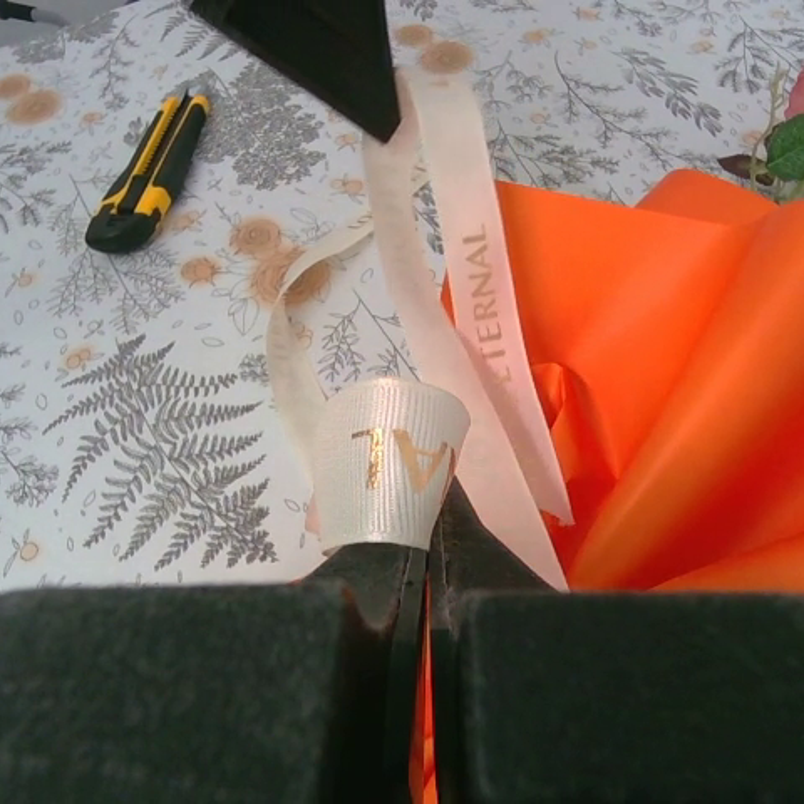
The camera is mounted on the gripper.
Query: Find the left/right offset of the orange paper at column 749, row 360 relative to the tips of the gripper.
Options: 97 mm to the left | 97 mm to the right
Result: 97 mm to the right
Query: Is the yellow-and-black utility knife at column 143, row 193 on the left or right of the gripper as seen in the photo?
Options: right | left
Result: left
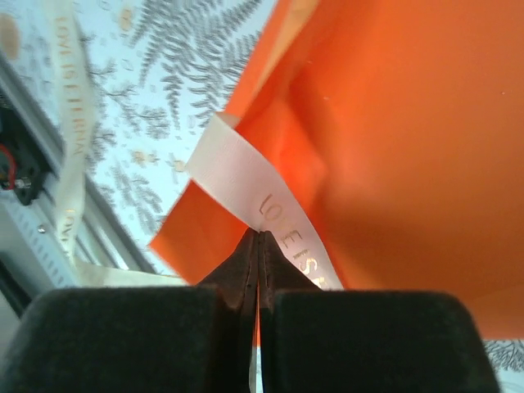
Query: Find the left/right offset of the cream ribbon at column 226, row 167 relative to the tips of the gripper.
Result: 14 mm to the left
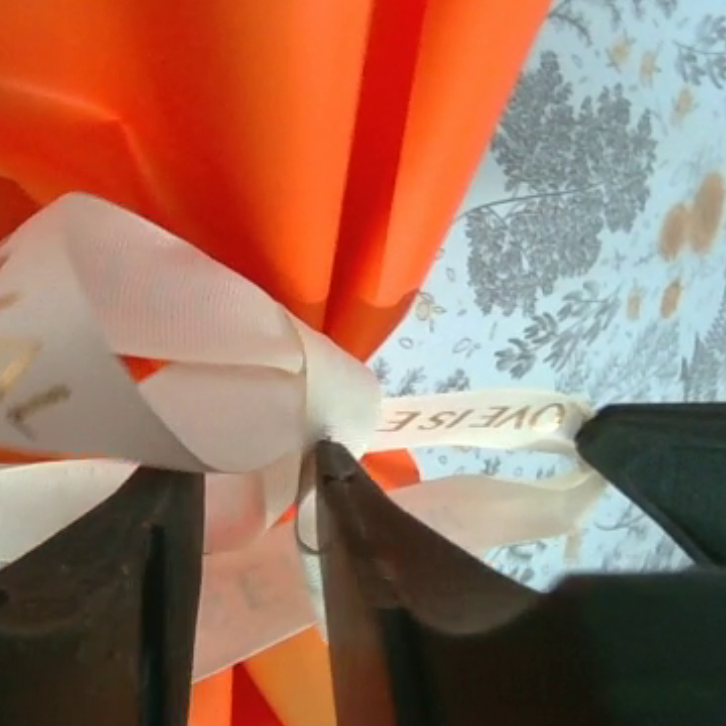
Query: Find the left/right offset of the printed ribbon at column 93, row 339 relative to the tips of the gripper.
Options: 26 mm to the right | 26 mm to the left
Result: 26 mm to the left
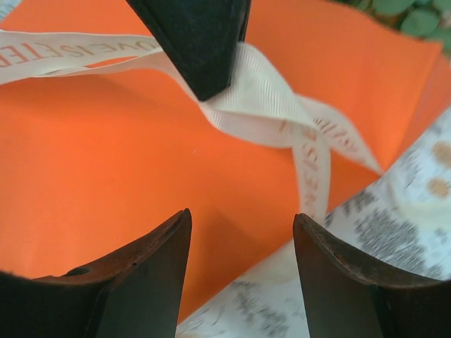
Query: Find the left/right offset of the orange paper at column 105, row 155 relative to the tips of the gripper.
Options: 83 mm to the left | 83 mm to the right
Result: 83 mm to the left
